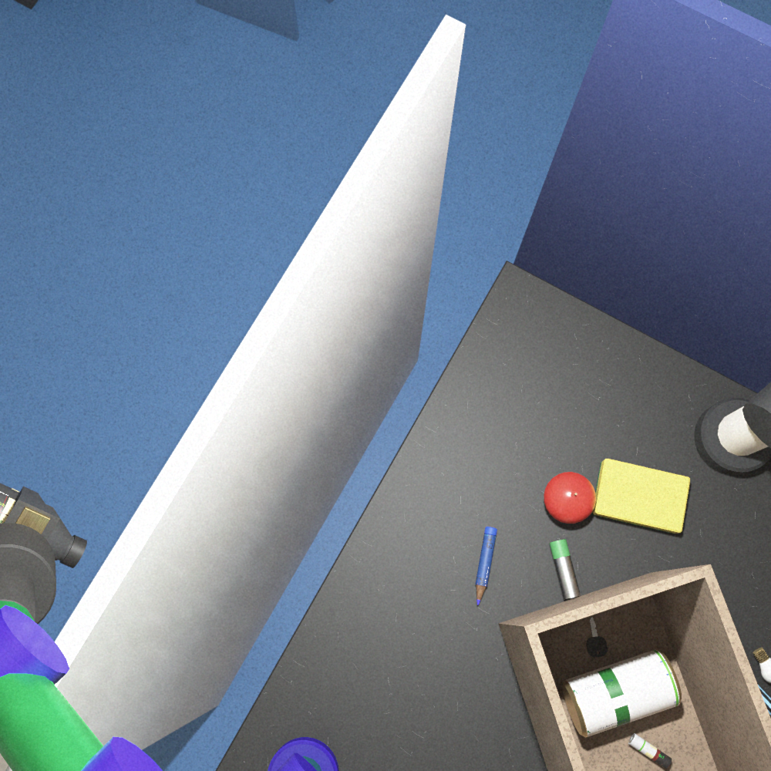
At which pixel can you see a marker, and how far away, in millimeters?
(485,561), 1176 millimeters

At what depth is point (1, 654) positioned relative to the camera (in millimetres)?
611

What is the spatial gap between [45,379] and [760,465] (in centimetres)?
145.5

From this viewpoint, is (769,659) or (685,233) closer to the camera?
(769,659)

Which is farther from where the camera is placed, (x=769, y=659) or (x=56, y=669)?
(x=769, y=659)

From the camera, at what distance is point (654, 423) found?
4.037 ft

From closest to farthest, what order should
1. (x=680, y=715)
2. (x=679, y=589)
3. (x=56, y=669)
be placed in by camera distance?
(x=56, y=669) < (x=679, y=589) < (x=680, y=715)

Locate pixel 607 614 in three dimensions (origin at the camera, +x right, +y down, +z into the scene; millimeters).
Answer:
(271, 279, 1173)

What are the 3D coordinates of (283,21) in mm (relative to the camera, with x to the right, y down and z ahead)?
(-229, -814, 2157)

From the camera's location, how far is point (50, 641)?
666 millimetres

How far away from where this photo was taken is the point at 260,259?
82.47 inches

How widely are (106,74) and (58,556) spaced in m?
1.56

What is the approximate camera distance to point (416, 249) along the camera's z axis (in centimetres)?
127.0

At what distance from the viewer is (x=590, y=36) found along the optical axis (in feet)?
7.29

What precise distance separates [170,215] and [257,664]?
3.199 feet

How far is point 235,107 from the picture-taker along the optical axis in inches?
85.71

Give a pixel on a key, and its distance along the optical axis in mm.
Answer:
[596,642], 1162 mm

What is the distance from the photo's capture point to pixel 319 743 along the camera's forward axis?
111.7 cm

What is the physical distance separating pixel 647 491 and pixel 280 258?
1139 millimetres
